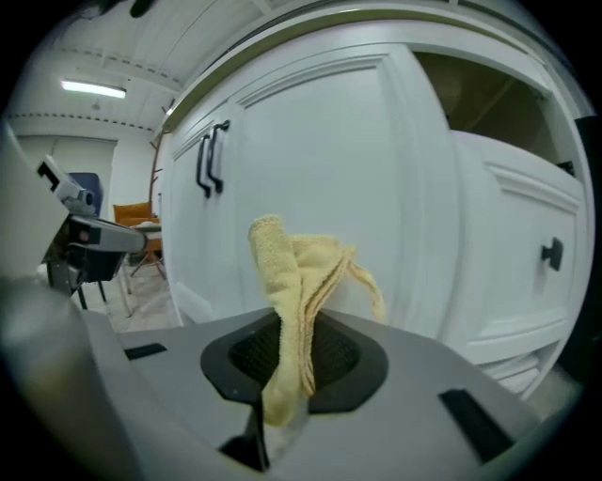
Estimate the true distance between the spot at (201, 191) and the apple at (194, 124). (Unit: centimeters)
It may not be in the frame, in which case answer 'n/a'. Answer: n/a
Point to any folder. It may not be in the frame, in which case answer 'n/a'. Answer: n/a
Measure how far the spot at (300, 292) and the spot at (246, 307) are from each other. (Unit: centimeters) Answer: The spot at (300, 292) and the spot at (246, 307) sit about 14.6 cm from each other.
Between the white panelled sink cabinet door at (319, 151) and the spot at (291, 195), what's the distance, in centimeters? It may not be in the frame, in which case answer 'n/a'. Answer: In the real scene, the white panelled sink cabinet door at (319, 151) and the spot at (291, 195) are separated by 5.4 cm, point to point.
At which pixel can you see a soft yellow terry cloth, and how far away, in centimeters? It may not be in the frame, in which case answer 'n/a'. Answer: (297, 267), 10.0 cm
